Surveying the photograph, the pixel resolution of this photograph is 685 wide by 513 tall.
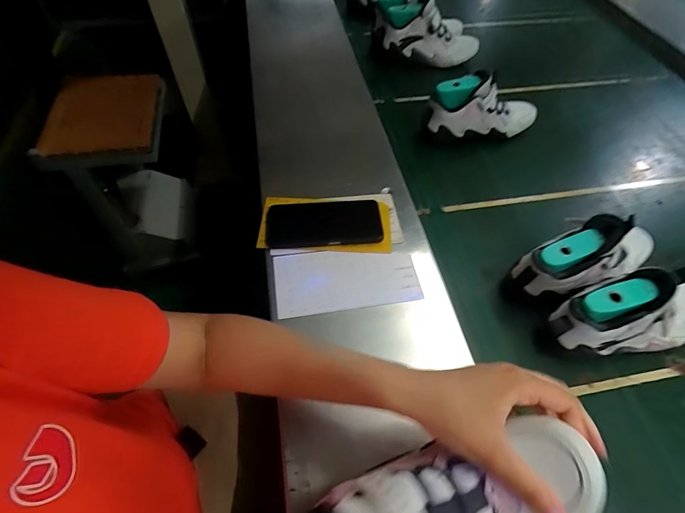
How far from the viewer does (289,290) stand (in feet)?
1.561

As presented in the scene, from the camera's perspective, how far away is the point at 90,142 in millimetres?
918

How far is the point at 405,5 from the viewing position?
2.549 feet

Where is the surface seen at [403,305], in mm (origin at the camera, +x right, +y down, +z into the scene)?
(80, 64, 473)

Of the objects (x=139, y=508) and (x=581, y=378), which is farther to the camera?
(x=581, y=378)

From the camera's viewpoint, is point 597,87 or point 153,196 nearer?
point 597,87

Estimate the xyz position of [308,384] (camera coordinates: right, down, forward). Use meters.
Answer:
(-0.030, 0.113, 0.317)

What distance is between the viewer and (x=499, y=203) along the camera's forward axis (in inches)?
24.53

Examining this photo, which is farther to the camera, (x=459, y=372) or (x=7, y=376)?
(x=459, y=372)

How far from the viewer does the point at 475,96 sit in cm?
61.3

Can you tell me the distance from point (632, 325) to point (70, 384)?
0.534m

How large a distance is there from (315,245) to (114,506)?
0.346 meters

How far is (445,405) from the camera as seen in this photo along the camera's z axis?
258 millimetres

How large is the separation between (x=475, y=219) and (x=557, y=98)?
0.396 m

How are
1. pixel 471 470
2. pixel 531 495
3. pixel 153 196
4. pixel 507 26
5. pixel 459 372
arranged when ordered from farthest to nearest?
pixel 153 196 > pixel 507 26 > pixel 459 372 > pixel 471 470 > pixel 531 495

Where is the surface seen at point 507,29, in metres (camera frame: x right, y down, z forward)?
(0.428, -0.589, 0.936)

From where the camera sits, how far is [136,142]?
95.0cm

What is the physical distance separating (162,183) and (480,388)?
146.1 cm

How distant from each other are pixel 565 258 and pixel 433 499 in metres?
0.321

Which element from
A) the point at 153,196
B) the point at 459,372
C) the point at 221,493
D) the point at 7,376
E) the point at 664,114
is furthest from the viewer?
the point at 153,196

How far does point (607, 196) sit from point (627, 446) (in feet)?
1.303

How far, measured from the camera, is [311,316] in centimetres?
46.0

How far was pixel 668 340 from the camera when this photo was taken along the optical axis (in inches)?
17.80
